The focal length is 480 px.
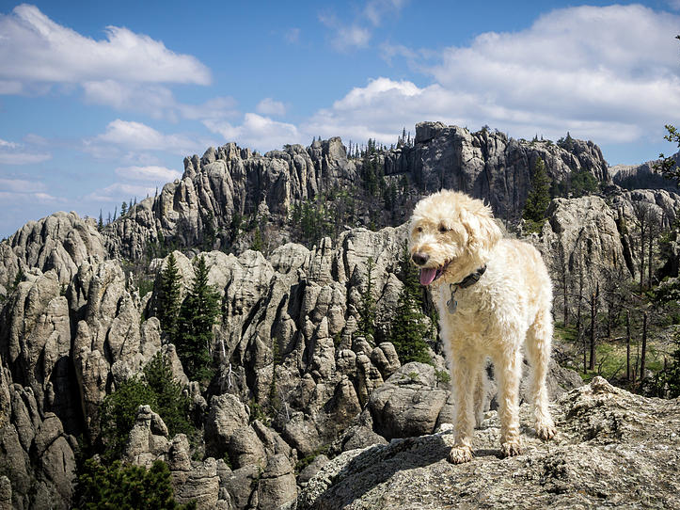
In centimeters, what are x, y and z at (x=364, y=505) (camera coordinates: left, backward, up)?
(-22, -419, -217)

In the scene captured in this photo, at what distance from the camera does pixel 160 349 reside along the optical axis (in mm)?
41095

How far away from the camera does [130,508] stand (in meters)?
17.1

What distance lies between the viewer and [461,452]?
14.6 ft

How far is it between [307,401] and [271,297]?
19.4m

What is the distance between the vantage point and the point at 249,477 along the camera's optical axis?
926 inches

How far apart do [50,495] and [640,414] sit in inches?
1301

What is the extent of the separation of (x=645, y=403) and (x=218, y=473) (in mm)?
21935

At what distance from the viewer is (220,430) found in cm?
2735

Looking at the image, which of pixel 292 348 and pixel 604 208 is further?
pixel 604 208

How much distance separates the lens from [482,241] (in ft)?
13.5

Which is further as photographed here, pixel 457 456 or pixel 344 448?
pixel 344 448

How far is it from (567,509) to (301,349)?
40.9 meters

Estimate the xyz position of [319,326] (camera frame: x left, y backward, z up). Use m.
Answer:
(1.81, -43.83, -6.41)

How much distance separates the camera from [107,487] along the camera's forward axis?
1744 centimetres

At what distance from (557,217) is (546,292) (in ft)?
194

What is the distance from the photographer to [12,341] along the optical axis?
40214 millimetres

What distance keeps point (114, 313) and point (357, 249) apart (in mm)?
28710

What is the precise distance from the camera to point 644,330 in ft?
92.8

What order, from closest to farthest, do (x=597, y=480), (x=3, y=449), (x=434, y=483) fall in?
(x=597, y=480) → (x=434, y=483) → (x=3, y=449)

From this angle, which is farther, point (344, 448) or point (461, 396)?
point (344, 448)

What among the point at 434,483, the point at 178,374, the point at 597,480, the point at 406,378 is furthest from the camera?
the point at 178,374

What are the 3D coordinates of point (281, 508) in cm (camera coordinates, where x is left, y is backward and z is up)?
(85, -719, -373)
